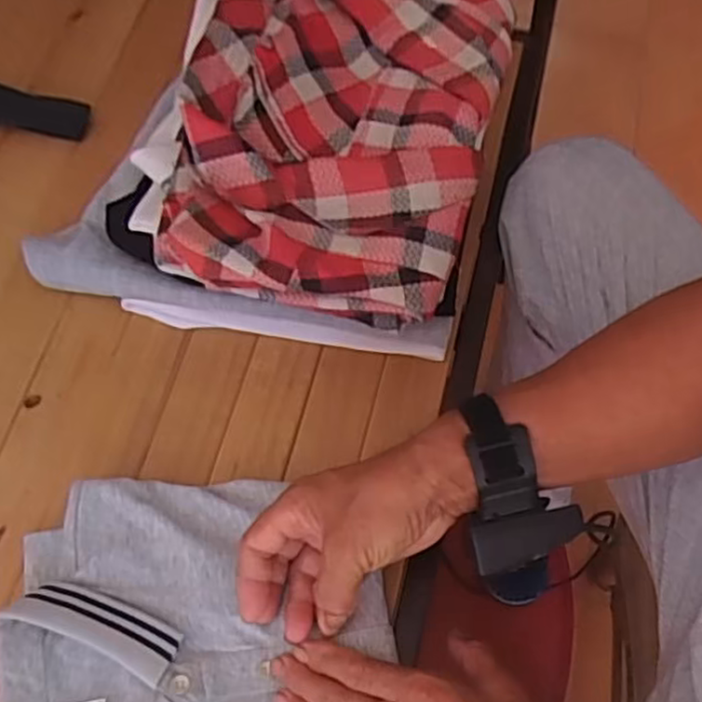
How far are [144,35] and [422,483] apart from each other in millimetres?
526

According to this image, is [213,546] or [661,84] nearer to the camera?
[213,546]

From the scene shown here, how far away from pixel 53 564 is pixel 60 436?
0.318ft

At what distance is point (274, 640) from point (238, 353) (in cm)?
22.2

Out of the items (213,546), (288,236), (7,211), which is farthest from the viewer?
(7,211)

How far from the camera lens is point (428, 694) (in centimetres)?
35.9

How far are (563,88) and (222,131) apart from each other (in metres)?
0.86

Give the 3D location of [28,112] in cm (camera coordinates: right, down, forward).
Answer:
(-25.8, -18.5, 68.2)

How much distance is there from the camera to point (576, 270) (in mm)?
519

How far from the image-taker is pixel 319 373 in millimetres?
533

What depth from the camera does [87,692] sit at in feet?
1.38

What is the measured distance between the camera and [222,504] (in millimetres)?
464

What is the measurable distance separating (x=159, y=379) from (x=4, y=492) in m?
0.13

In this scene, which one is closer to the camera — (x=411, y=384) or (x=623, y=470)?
(x=623, y=470)

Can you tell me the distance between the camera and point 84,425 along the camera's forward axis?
526 mm

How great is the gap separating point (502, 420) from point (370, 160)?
0.23 meters

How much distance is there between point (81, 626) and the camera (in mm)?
429

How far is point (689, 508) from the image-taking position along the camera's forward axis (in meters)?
0.43

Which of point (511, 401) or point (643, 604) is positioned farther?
point (643, 604)

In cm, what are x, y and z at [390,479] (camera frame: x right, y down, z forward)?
(2.3, 7.4, 37.9)

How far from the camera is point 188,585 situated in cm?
44.2

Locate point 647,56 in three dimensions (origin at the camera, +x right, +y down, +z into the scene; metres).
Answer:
(0.518, -0.495, 1.228)

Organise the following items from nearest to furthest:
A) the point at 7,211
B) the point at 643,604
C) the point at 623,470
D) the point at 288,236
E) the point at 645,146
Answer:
1. the point at 623,470
2. the point at 288,236
3. the point at 643,604
4. the point at 7,211
5. the point at 645,146
